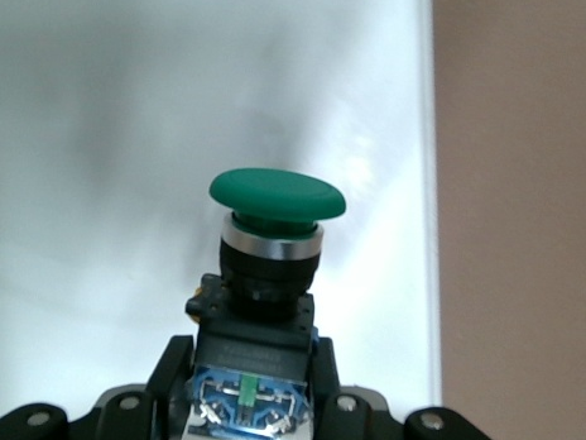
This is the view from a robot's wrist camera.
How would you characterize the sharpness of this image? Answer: Somewhat soft and slightly grainy
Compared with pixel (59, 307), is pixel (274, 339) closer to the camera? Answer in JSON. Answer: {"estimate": true}
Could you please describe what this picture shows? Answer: A black robotic gripper holds a push-button switch with a green mushroom-shaped cap and a silver collar, against a pale, shiny surface with a brown area to the right.
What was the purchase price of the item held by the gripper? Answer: The price cannot be determined from the photograph.
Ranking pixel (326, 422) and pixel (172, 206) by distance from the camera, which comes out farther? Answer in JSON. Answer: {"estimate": "pixel (172, 206)"}
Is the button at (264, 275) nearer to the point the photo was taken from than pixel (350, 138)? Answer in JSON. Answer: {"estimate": true}
